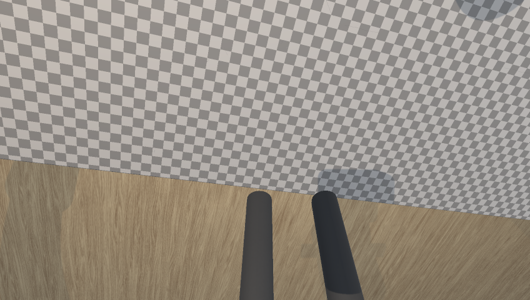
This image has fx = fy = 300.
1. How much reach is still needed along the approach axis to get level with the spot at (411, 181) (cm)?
17.8
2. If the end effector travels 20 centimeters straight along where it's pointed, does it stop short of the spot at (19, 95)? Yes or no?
No
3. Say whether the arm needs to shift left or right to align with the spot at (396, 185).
right
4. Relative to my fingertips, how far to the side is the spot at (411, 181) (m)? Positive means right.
0.162
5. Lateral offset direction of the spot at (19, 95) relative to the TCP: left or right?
left
